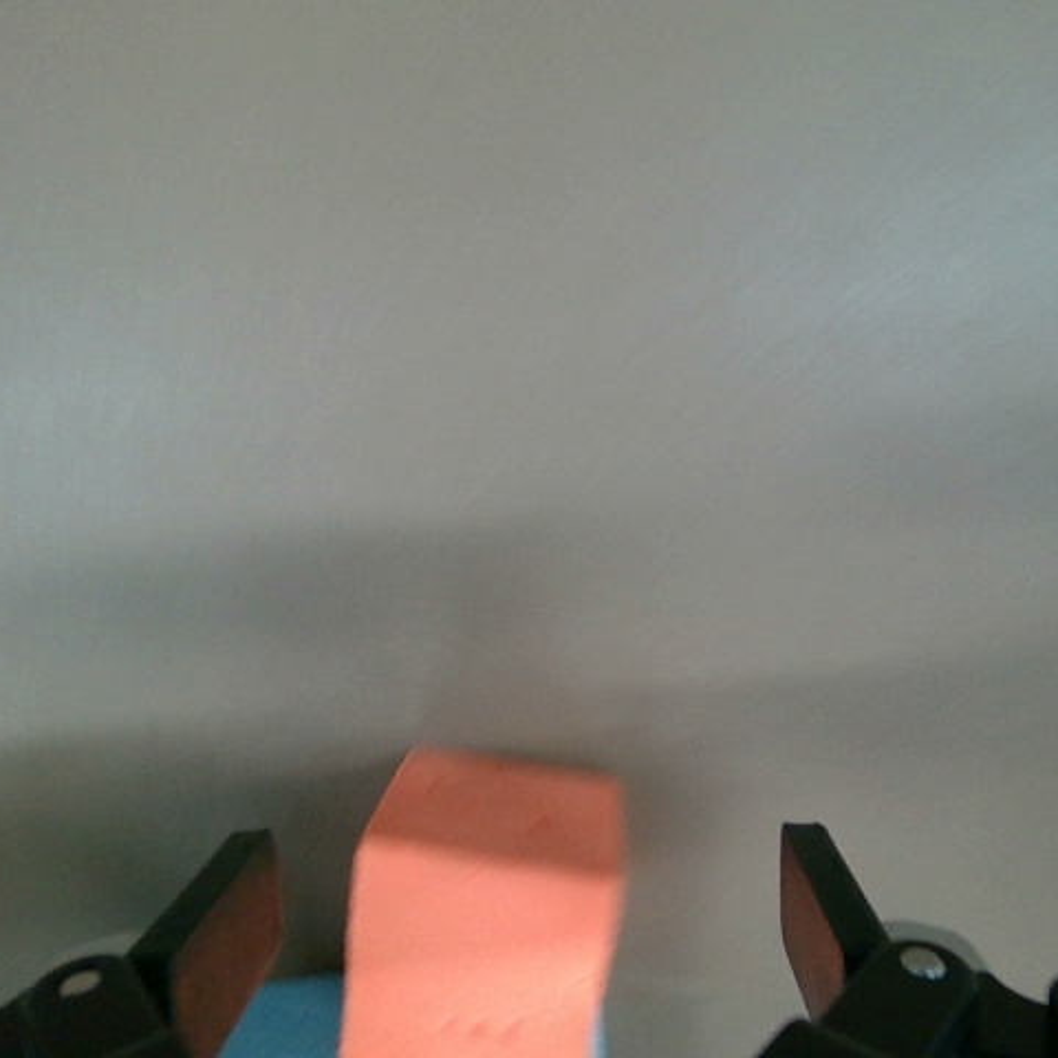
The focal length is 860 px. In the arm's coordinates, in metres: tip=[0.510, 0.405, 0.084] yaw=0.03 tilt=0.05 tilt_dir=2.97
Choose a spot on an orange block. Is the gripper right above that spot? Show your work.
Orange block: at (490, 858)
Where the gripper would land: (561, 704)
Offset right in the image ≈ -0.013 m
Offset up in the image ≈ -0.019 m
Image right, in the arm's axes = (cos(yaw), sin(yaw)) = (cos(0.03), sin(0.03)) = (1.000, 0.030)
Image up, in the arm's axes = (-sin(yaw), cos(yaw)) = (-0.030, 1.000)
Move = offset right · image right + offset up · image up = -0.013 · (1.000, 0.030) + (-0.019) · (-0.030, 1.000) = (-0.012, -0.019) m
New position = tip + move = (0.510, 0.405) + (-0.012, -0.019) = (0.498, 0.386) m
Length of the move = √((-0.012)² + (-0.019)²) = 0.022 m
Lined up (within 0.02 m)? 0.022 ≥ 0.02, so no
